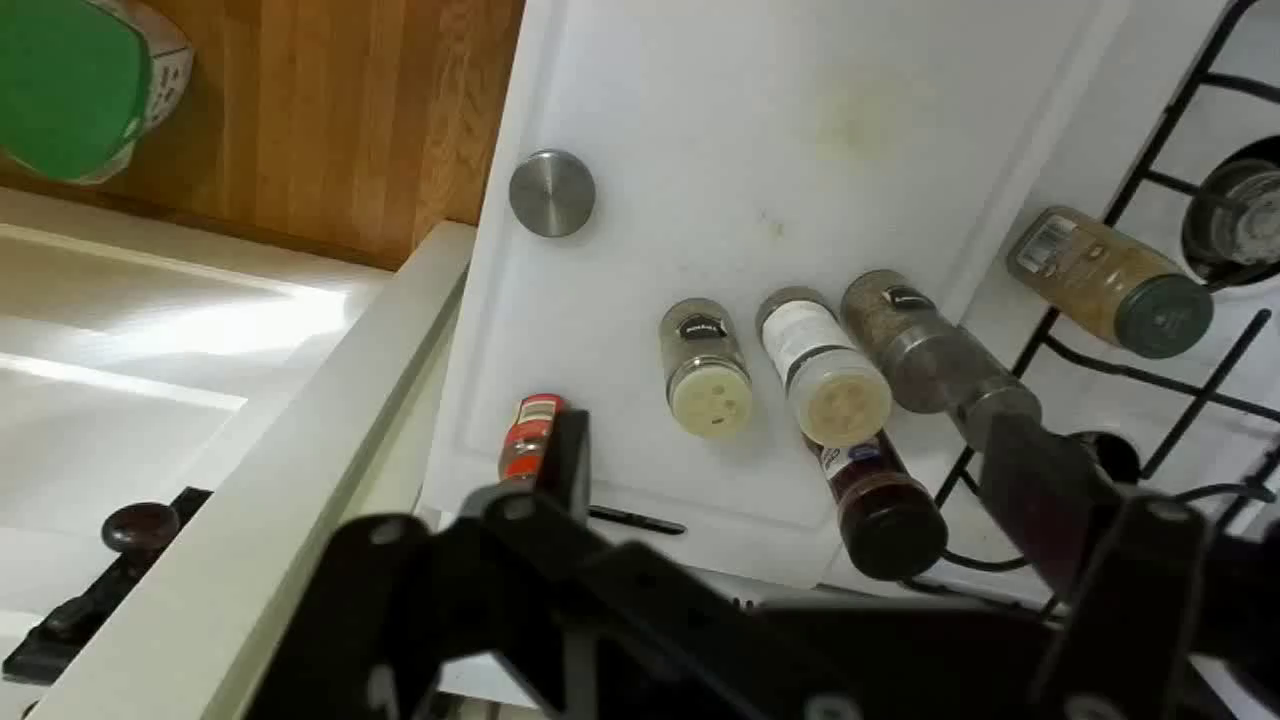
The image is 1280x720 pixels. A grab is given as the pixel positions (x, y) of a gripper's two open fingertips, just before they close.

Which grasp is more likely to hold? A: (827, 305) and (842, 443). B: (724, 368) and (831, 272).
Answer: A

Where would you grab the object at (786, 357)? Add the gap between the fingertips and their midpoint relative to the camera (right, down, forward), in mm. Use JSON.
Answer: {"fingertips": [[769, 411], [888, 346]], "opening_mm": 66, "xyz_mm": [92, 8, 364]}

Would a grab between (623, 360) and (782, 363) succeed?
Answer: No

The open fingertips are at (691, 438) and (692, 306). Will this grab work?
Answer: Yes

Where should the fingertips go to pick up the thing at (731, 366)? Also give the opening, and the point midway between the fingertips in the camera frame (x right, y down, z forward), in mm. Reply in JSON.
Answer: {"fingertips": [[651, 402], [759, 339]], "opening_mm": 65, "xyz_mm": [31, 5, 376]}

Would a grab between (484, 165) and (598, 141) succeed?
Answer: No

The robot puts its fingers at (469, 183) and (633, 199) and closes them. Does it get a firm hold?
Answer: Yes

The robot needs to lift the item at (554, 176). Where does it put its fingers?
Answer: [[492, 171], [611, 209]]

